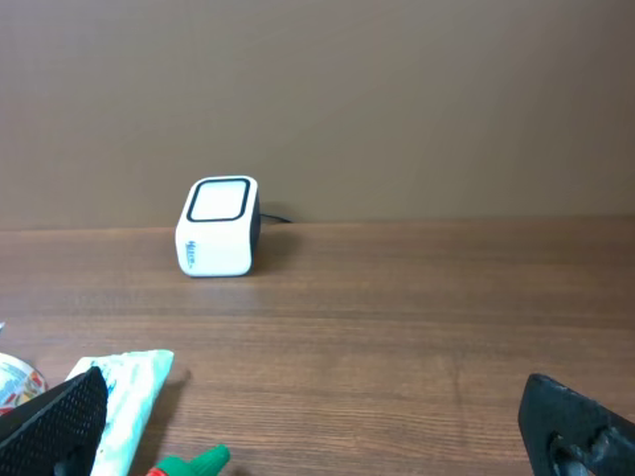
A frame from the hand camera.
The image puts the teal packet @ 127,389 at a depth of 0.32 m.
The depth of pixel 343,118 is 0.57 m.
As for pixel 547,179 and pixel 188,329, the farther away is pixel 547,179.
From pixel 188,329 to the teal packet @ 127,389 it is 0.11 m.
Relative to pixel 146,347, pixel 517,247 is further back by 0.12 m.
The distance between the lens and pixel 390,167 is 0.60 m.
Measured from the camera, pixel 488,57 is 0.52 m away.
